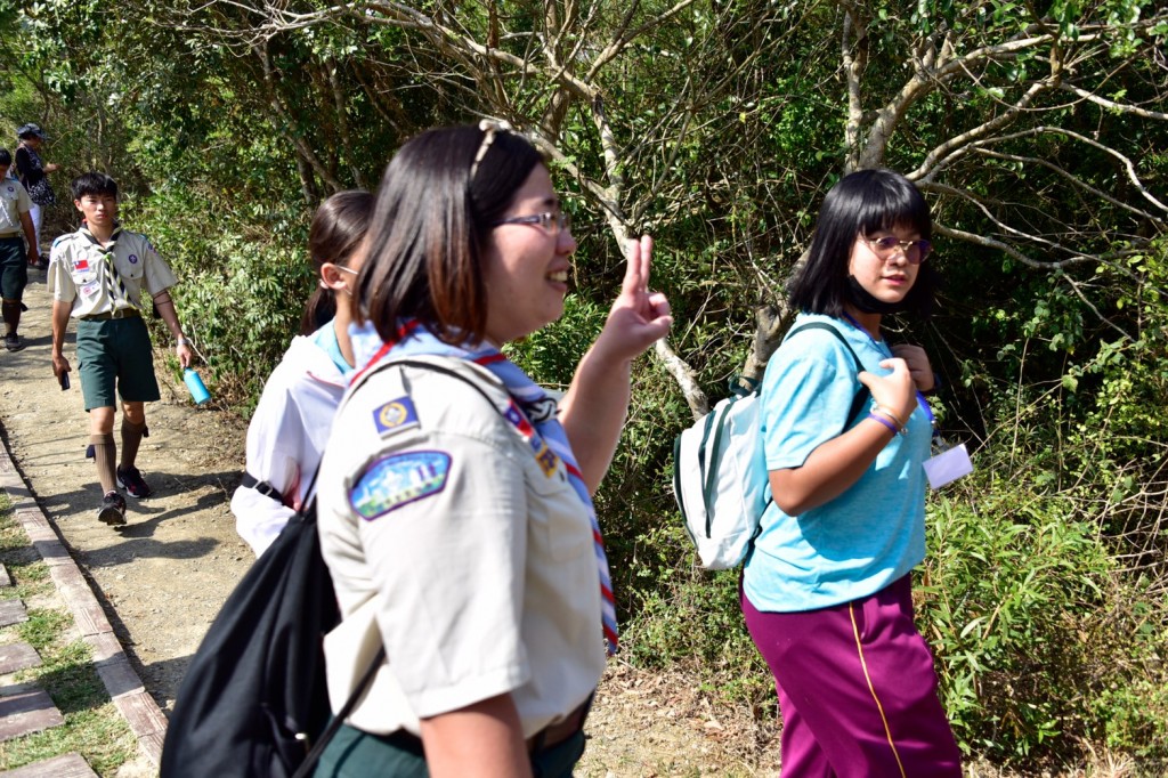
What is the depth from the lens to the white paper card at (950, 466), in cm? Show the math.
Edges: (925, 476), (969, 457)
Actual size across the view ≈ 11.6 cm
Size in pixels = √((969 - 925)² + (476 - 457)²) = 48 px
Focal length ≈ 1080 px
Depth = focal length × actual size / size in pixels = 1080 × 11.6 / 48 = 261.0 cm
